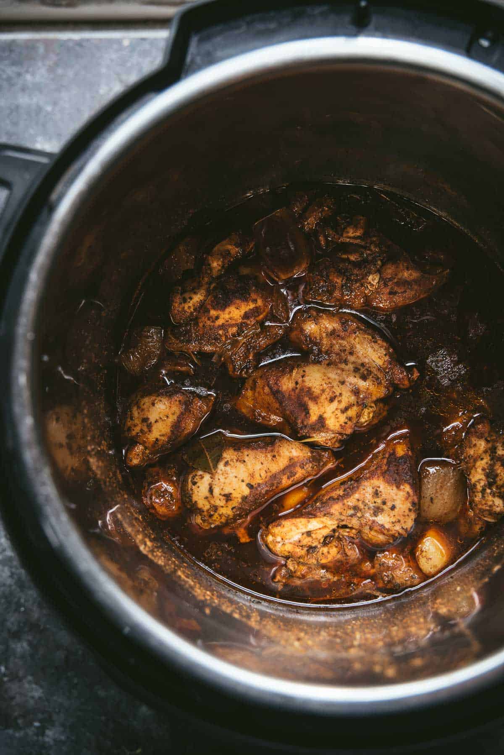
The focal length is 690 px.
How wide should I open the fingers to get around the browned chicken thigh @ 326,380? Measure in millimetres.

approximately 61 mm

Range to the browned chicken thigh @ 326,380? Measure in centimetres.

approximately 31.7 cm

